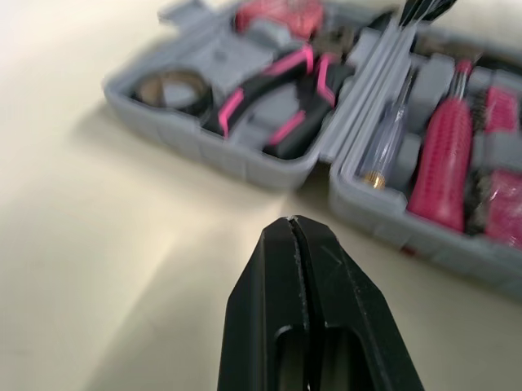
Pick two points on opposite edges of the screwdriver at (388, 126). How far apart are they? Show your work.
Physical size ≈ 1.3 cm
Edge pixels: (380, 123), (404, 133)
Apparent size = √((404 − 380)² + (133 − 123)²) = 26 px
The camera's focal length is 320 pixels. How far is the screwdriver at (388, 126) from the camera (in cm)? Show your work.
Distance from the camera = focal length × physical size / apparent size = 320 × 1.3 / 26 = 16.0 cm
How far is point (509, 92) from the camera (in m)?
0.20
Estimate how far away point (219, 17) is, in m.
0.23
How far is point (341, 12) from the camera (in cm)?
25.4
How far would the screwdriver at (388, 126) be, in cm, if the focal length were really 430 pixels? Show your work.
Distance from the camera = focal length × physical size / apparent size = 430 × 1.3 / 26 = 21.5 cm
